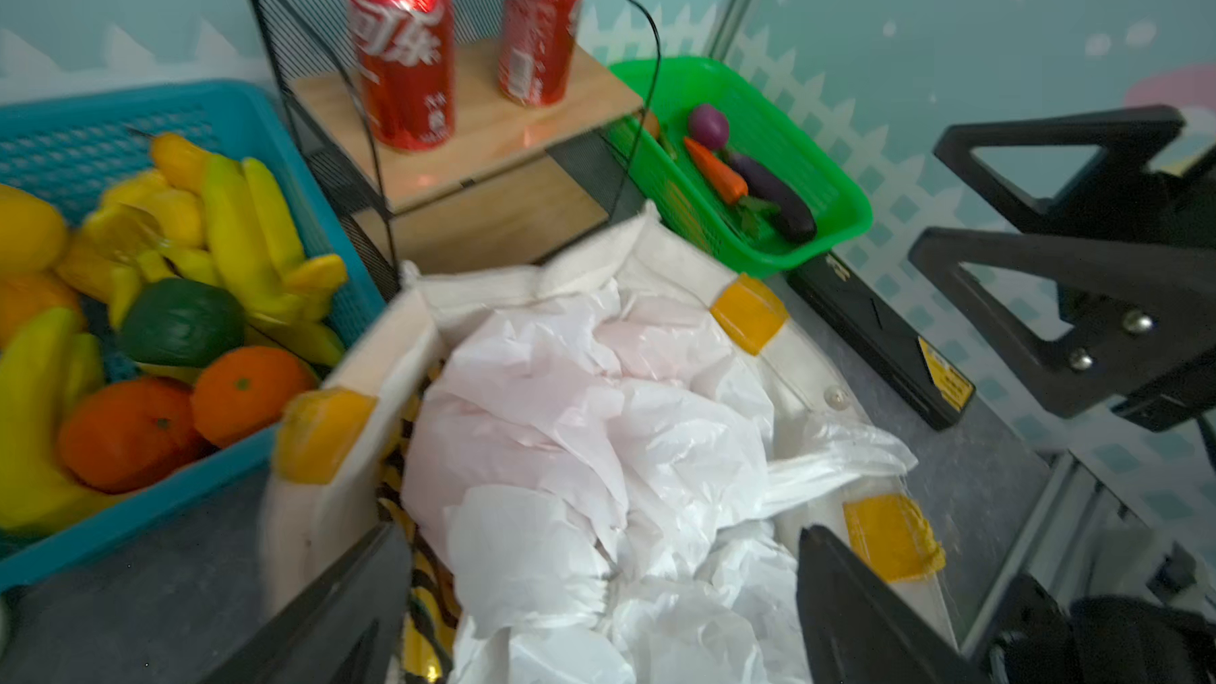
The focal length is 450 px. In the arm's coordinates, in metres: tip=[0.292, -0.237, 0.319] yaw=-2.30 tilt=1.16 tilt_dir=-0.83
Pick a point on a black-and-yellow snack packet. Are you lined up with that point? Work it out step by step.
Black-and-yellow snack packet: at (424, 597)
Going straight down, the gripper lands at: (528, 619)
Error right in the picture ≈ -0.043 m
Error up in the picture ≈ 0.010 m
Picture right, in the arm's axes = (cos(yaw), sin(yaw)) = (cos(-2.30), sin(-2.30)) = (-0.666, -0.746)
Picture up, in the arm's axes = (-sin(yaw), cos(yaw)) = (0.746, -0.666)
Move = error right × picture right + error up × picture up = -0.043 × (-0.666, -0.746) + 0.010 × (0.746, -0.666) = (0.036, 0.025) m
New position = tip + move = (0.292, -0.237) + (0.036, 0.025) = (0.328, -0.212) m
Length of the move = √(0.036² + 0.025²) = 0.044 m
Lined up (within 0.02 m)? 0.044 ≥ 0.02, so no
